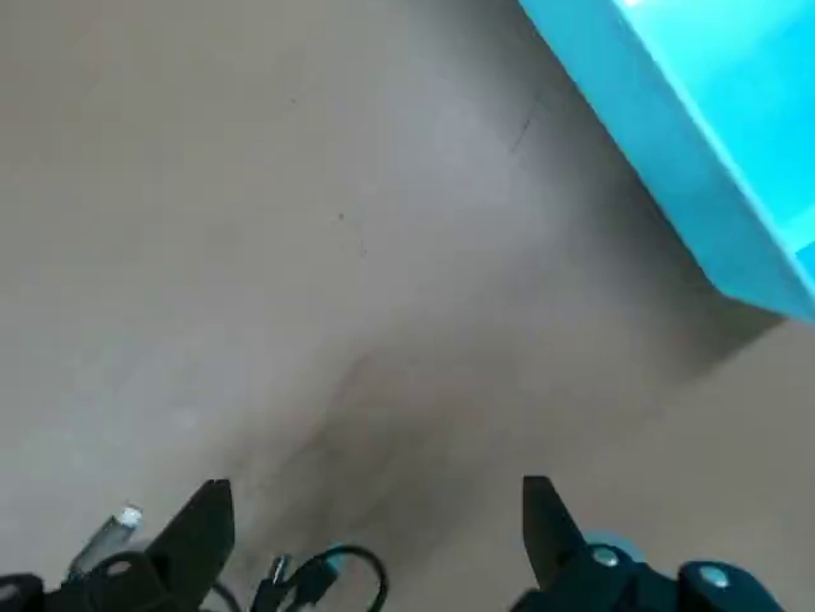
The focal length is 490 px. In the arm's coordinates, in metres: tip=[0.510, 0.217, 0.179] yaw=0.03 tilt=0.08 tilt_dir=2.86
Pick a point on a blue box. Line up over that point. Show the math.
Blue box: at (674, 115)
Going straight down, the gripper lands at: (415, 368)
Offset right in the image ≈ 0.122 m
Offset up in the image ≈ 0.133 m
Image right, in the arm's axes = (cos(yaw), sin(yaw)) = (cos(0.03), sin(0.03)) = (1.000, 0.030)
Image up, in the arm's axes = (-sin(yaw), cos(yaw)) = (-0.030, 1.000)
Move = offset right * image right + offset up * image up = 0.122 * (1.000, 0.030) + 0.133 * (-0.030, 1.000) = (0.118, 0.137) m
Target = tip + move = (0.510, 0.217) + (0.118, 0.137) = (0.628, 0.354) m
Length of the move = sqrt(0.118^2 + 0.137^2) = 0.181 m
Lined up before the move (within 0.02 m)? 0.181 >= 0.02, so no
